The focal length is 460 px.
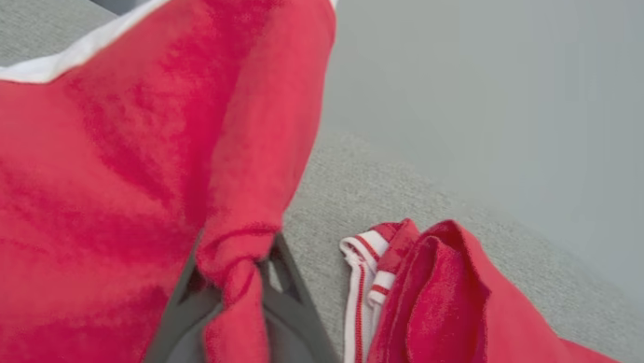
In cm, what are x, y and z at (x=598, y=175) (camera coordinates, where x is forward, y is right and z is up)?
(62.2, 32.2, 0.5)

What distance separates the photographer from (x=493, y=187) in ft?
2.171

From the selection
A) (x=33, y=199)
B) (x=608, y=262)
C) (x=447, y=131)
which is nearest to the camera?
(x=33, y=199)

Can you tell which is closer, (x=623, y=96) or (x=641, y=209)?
(x=623, y=96)

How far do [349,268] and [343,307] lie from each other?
2.2cm

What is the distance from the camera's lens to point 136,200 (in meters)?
0.144

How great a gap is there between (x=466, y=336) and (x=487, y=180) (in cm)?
50.7

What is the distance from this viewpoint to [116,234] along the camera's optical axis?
5.54 inches

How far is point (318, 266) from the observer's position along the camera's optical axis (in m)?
0.219

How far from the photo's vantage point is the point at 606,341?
0.289 meters

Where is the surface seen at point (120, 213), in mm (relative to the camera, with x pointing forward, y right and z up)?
(141, -65, -10)

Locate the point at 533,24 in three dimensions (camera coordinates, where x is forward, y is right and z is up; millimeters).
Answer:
(508, 204, 153)

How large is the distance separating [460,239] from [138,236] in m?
0.134

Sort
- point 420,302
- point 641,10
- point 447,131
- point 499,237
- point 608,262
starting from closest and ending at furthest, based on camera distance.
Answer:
point 420,302 → point 499,237 → point 641,10 → point 447,131 → point 608,262

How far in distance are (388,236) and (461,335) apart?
0.218ft

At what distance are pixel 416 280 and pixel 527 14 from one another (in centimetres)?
39.4

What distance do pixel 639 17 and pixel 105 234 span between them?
526 mm

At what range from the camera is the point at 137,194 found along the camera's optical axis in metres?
0.145

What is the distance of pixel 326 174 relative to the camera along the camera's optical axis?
0.860ft

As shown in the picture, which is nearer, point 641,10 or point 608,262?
point 641,10

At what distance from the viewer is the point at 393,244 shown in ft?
0.746

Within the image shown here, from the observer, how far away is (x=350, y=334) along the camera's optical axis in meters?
0.201

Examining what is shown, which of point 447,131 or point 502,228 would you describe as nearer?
point 502,228
